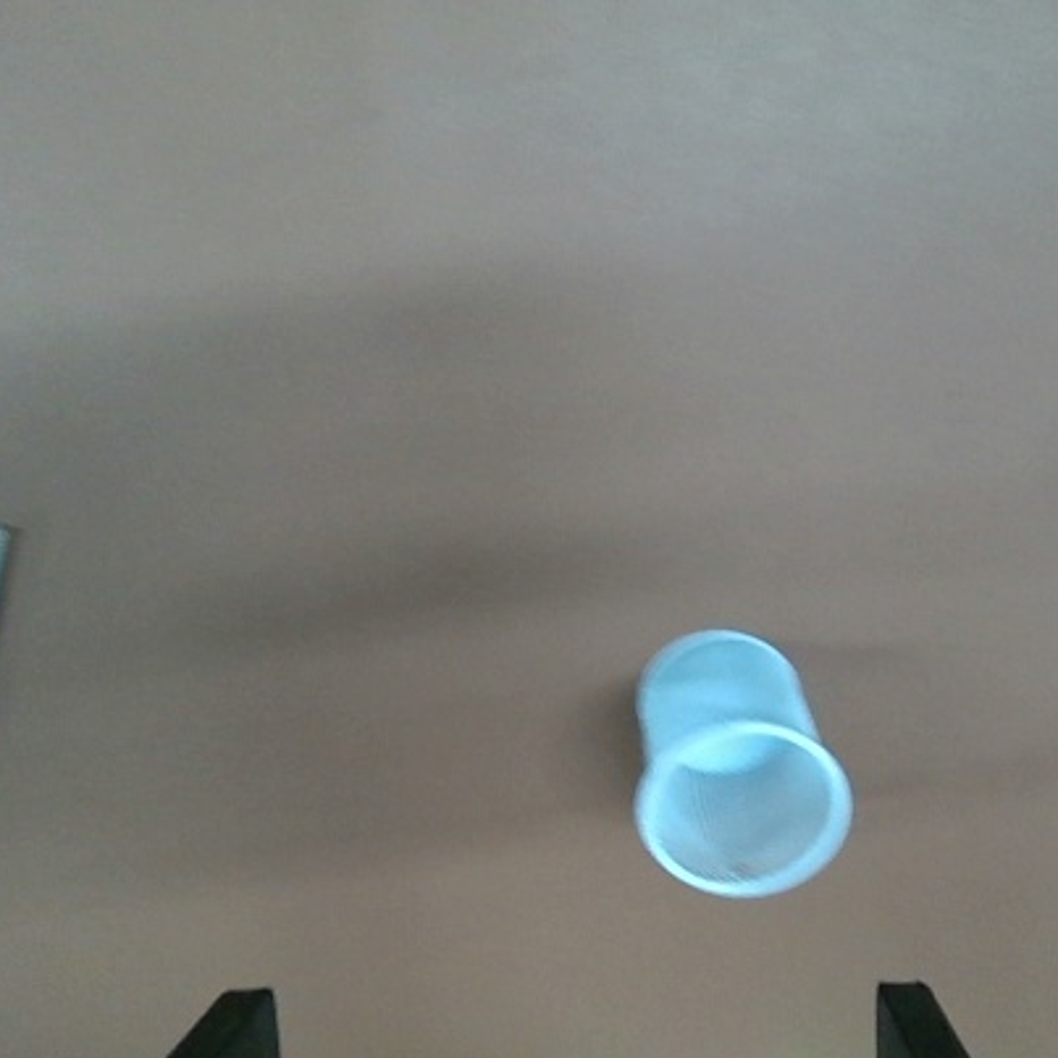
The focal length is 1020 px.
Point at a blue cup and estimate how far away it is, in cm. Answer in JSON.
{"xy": [741, 802], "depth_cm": 51.7}
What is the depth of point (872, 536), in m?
0.498
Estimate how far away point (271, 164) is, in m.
0.420
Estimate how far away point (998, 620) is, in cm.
51.9
